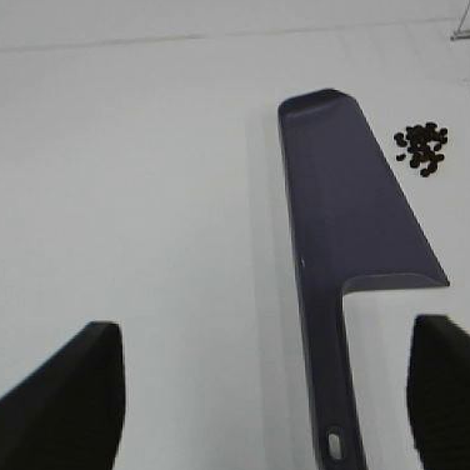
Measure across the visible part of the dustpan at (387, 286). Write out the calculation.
Real span ~ 11.5 cm
Edge pixels: (297, 297), (447, 280)
Span in the image = sqrt((447 - 297)**2 + (297 - 280)**2) = 151 px
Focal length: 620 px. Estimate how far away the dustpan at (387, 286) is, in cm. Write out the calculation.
Distance = focal length * real span / span in the image = 620 * 11.5 / 151 = 47.2 cm
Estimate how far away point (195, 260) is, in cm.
46.7
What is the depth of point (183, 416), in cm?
39.7
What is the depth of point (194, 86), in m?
0.585
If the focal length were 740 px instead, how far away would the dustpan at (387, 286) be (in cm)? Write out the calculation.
Distance = focal length * real span / span in the image = 740 * 11.5 / 151 = 56.4 cm
